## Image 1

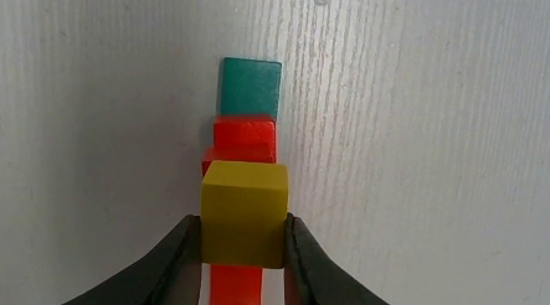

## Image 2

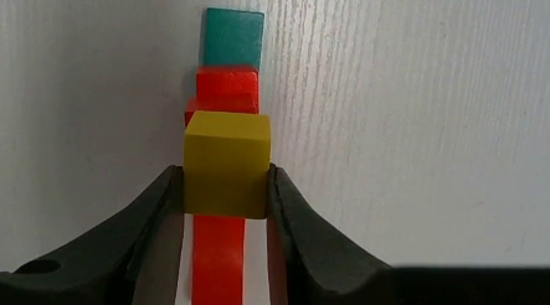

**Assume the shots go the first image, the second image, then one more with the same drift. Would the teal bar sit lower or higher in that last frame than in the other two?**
higher

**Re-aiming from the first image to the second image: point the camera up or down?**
down

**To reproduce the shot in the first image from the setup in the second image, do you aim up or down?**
up

